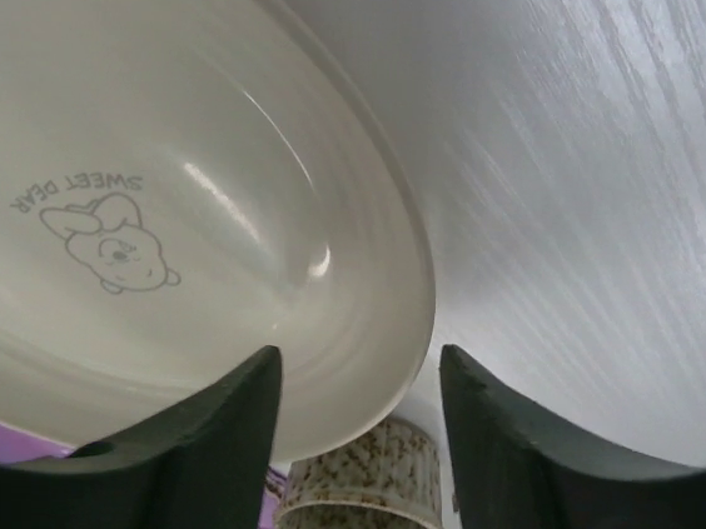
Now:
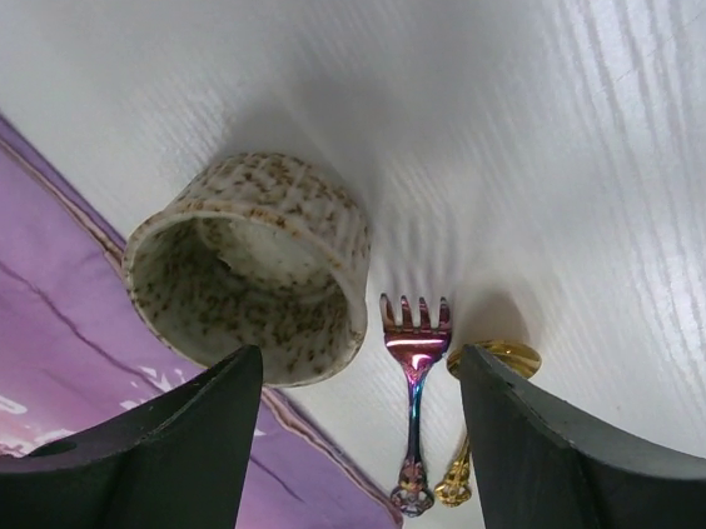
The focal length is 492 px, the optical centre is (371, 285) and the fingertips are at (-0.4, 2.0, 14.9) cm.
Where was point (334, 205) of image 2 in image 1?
[412, 457]
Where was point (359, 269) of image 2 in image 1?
[436, 502]
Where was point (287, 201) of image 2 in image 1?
[381, 475]
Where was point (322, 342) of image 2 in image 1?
out of view
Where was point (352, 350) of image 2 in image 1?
out of view
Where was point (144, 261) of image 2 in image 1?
[286, 517]
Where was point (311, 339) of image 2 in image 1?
[403, 528]
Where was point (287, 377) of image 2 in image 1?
out of view
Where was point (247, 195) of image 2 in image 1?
[354, 477]
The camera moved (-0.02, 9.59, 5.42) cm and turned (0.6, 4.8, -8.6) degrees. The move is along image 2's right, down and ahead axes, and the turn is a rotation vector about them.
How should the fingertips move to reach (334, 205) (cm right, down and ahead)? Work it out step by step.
Same point in image 1: (412, 457)
Lens distortion: small
Corrected for the turn = (412, 457) rotated by (-0.6, -4.8, 8.6) degrees = (344, 464)
Disparity in y = 464 - 205 = 259 px
Pixels from centre = 464 - 285 = 179 px
Depth = (focal length * move down - pixels from centre * move ahead) / disparity = (492 * 9.59 - 179 * 5.42) / 259 = (4718.28 - 970.18) / 259 = 3748.1 / 259 = 14.5 cm
Right of the camera = (x - centre x) * depth / focal length = (334 - 371) * 14.5 / 492 = -1.1 cm
Down from the camera = (y - centre y) * depth / focal length = (205 - 285) * 14.5 / 492 = -2.4 cm
Offset = (right, down, depth) - fingertips = (-1.1, -2.4, 14.5) - (-0.4, 2.0, 14.9) = (-0.7, -4.4, -0.4) cm
Between the fingers? no
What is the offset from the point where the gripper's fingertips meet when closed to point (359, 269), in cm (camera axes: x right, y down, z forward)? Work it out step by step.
Same point in image 1: (436, 502)
Lens distortion: small
Corrected for the turn = (436, 502) rotated by (-0.6, -4.8, 8.6) degrees = (361, 511)
Disparity in y = 511 - 269 = 242 px
Pixels from centre = 511 - 285 = 226 px
Depth = (focal length * move down - pixels from centre * move ahead) / disparity = (492 * 9.59 - 226 * 5.42) / 242 = (4718.28 - 1224.92) / 242 = 3493.36 / 242 = 14.4 cm
Right of the camera = (x - centre x) * depth / focal length = (359 - 371) * 14.4 / 492 = -0.4 cm
Down from the camera = (y - centre y) * depth / focal length = (269 - 285) * 14.4 / 492 = -0.5 cm
Offset = (right, down, depth) - fingertips = (-0.4, -0.5, 14.4) - (-0.4, 2.0, 14.9) = (0.0, -2.5, -0.5) cm
Between the fingers? no
